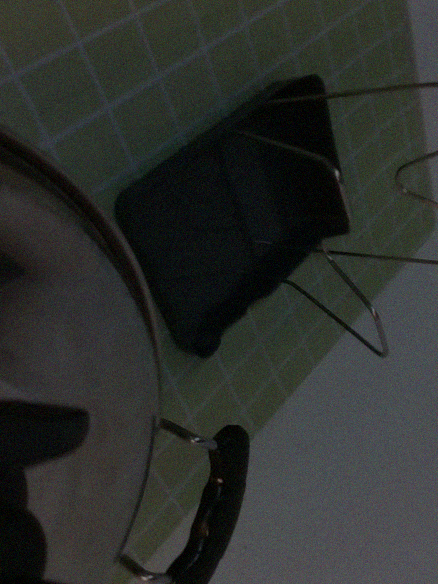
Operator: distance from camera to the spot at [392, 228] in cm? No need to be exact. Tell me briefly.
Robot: That's 65 centimetres.
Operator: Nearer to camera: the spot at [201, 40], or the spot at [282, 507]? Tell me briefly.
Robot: The spot at [201, 40] is closer to the camera.
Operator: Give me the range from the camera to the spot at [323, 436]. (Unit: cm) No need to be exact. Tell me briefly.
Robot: 53 centimetres.
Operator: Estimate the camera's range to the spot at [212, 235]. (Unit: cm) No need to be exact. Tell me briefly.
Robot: Around 46 centimetres.
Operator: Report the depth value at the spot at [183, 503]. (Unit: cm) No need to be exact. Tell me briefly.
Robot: Its depth is about 49 centimetres.
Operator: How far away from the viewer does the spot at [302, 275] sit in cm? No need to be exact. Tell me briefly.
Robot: Looks like 55 centimetres.
